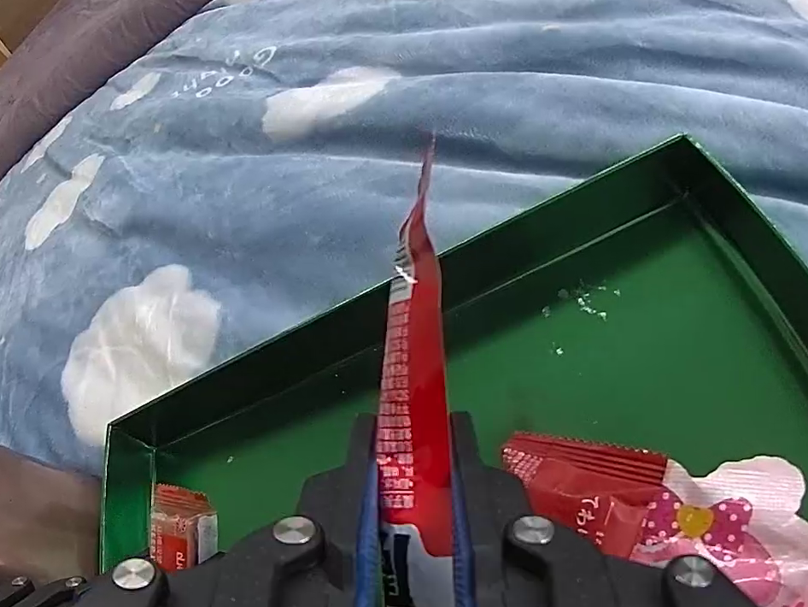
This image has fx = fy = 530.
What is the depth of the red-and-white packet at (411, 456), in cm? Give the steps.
True size ≈ 1.5 cm
Edges: (376, 457), (450, 455)
Apparent size = √((450 - 376)² + (457 - 455)²) = 74 px
Distance = focal length × true size / apparent size = 530 × 1.5 / 74 = 10.7 cm
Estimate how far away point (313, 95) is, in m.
0.377
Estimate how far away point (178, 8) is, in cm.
82.2
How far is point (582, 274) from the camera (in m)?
0.199
